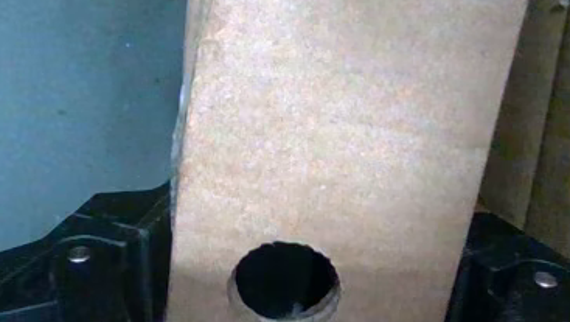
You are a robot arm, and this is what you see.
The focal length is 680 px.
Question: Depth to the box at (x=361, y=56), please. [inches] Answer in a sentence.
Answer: The distance from the camera to the box at (x=361, y=56) is 4.6 in.

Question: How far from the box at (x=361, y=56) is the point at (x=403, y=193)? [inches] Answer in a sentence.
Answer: The segment joining the point at (x=403, y=193) and the box at (x=361, y=56) has a length of 1.0 in.

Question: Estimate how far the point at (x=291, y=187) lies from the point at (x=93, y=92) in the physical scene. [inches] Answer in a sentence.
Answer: The Euclidean distance from the point at (x=93, y=92) to the point at (x=291, y=187) measures 7.1 in.

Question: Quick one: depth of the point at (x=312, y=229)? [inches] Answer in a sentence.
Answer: The point at (x=312, y=229) is at a depth of 4.9 in.

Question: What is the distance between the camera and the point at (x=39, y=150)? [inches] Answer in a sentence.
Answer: The z-distance from the camera to the point at (x=39, y=150) is 11.1 in.

